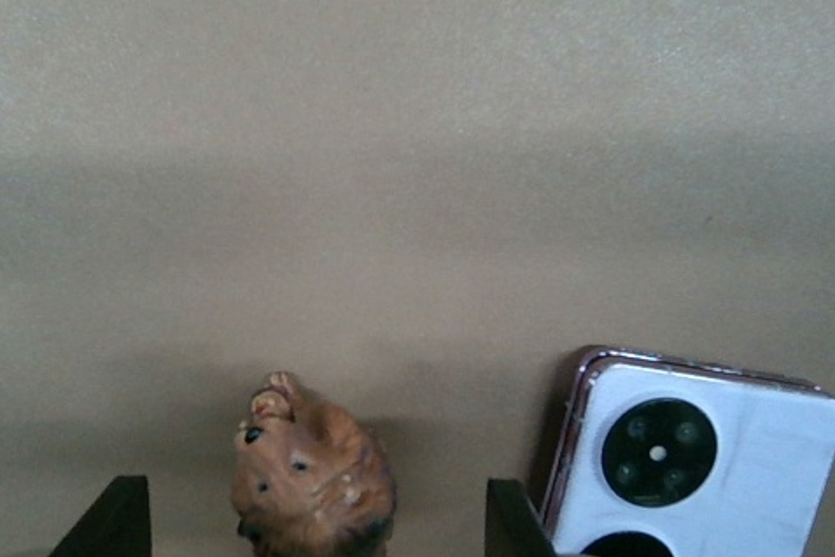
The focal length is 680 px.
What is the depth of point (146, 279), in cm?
18.6
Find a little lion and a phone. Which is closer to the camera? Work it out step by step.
Little lion: at (314, 486), depth ≈ 12.5 cm
Phone: at (695, 486), depth ≈ 18.5 cm
Compare the depths: 12.5 < 18.5
Closer to the camera: little lion
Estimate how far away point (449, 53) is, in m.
0.176
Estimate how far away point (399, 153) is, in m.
0.181
